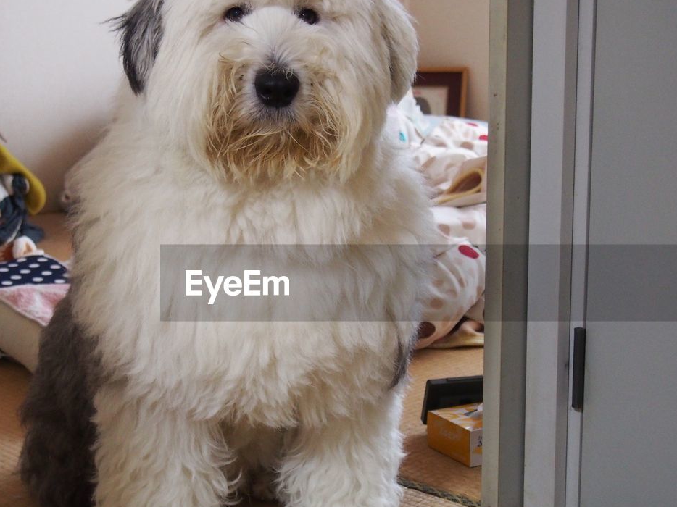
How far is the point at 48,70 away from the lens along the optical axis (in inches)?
189

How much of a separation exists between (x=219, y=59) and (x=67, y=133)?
152 inches

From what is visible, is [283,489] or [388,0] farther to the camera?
[283,489]

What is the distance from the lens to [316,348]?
1.37 metres

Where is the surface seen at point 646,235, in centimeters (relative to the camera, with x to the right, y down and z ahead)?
(49, -3, 152)

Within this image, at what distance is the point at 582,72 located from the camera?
1.59m

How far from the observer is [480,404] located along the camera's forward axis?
7.19ft

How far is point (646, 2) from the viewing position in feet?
4.90

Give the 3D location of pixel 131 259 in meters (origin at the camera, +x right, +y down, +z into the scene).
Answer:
(-0.30, 0.01, 1.36)

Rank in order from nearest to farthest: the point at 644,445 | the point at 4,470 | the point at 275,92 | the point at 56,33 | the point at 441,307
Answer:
the point at 275,92
the point at 644,445
the point at 4,470
the point at 441,307
the point at 56,33

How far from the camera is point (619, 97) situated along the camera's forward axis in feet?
5.07

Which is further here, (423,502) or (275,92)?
(423,502)

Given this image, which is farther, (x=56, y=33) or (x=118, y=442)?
(x=56, y=33)

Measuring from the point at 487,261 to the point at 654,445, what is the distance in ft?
1.36

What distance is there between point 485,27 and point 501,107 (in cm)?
436

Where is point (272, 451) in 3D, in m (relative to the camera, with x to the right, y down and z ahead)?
(-0.12, 0.36, 1.69)

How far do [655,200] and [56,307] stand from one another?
40.6 inches

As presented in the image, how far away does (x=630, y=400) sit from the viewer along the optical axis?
159 centimetres

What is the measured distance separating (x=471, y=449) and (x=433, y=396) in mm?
227

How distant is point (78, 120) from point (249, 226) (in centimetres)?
386

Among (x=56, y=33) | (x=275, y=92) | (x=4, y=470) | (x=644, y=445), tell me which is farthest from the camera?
(x=56, y=33)

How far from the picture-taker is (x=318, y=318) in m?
1.38

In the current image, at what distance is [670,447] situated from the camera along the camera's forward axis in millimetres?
1540
